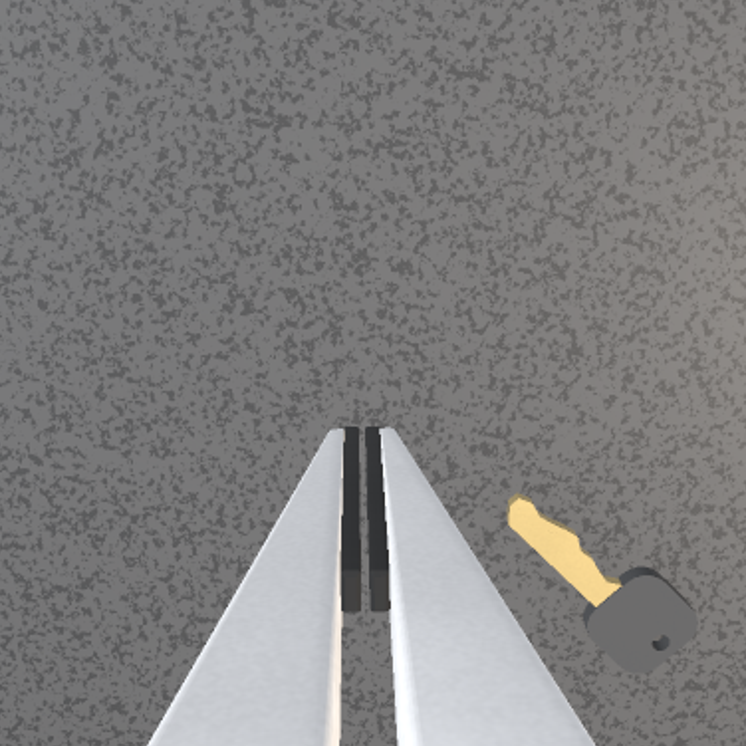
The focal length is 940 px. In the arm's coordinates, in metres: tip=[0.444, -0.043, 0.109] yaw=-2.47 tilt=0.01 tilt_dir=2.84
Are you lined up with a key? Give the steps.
Key: pixel (614, 602)
Spot straight below the gripper: (359, 331)
Error right in the image ≈ 0.055 m
Error up in the image ≈ -0.061 m
Image right, in the arm's axes = (cos(yaw), sin(yaw)) = (cos(-2.47), sin(-2.47)) = (-0.783, -0.622)
Image up, in the arm's axes = (-sin(yaw), cos(yaw)) = (0.622, -0.783)
Move = error right × image right + error up × image up = 0.055 × (-0.783, -0.622) + (-0.061) × (0.622, -0.783) = (-0.081, 0.014) m
Target = tip + move = (0.444, -0.043) + (-0.081, 0.014) = (0.363, -0.029) m
Distance to move = √((-0.081)² + 0.014²) = 0.082 m
Lined up (within 0.02 m)? 0.082 ≥ 0.02, so no
